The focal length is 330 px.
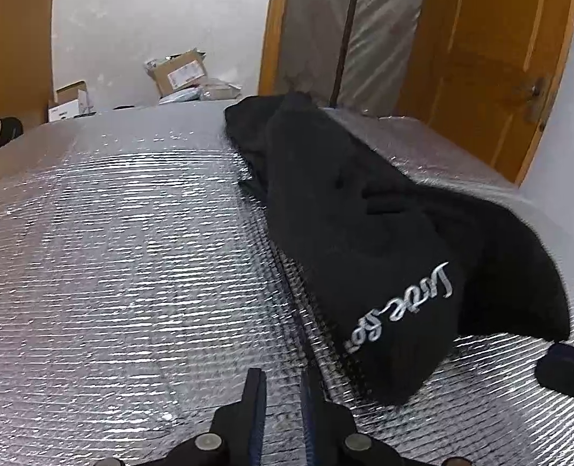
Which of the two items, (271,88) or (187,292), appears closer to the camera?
(187,292)

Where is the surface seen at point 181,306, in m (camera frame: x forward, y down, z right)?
(0.187, 0.043, -0.063)

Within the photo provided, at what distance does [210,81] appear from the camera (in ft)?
3.874

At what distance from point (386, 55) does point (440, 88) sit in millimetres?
436

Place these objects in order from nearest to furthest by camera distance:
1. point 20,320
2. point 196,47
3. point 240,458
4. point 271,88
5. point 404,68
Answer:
point 240,458, point 20,320, point 196,47, point 271,88, point 404,68

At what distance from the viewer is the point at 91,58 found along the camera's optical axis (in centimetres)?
112.4

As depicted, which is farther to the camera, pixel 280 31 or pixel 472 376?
pixel 280 31

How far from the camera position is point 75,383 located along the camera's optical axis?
0.133 m

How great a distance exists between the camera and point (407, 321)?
5.16 inches

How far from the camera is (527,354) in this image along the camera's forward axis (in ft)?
0.614

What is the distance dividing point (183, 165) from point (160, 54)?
47.06 inches

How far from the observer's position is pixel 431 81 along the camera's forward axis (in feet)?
4.679

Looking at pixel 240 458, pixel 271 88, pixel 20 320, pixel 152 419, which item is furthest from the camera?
pixel 271 88

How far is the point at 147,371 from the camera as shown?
14.8 centimetres

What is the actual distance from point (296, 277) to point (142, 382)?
121 millimetres

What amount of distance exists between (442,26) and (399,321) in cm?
174.6

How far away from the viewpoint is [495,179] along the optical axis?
514 mm

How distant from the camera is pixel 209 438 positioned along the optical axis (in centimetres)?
6.9

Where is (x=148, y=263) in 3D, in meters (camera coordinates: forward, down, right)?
(0.214, 0.019, -0.096)

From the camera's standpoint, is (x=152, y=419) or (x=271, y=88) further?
(x=271, y=88)

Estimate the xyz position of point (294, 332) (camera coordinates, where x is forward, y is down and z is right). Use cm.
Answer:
(18.3, 5.7, 0.4)

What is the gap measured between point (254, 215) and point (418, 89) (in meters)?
1.658

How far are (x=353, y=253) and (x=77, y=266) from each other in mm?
188
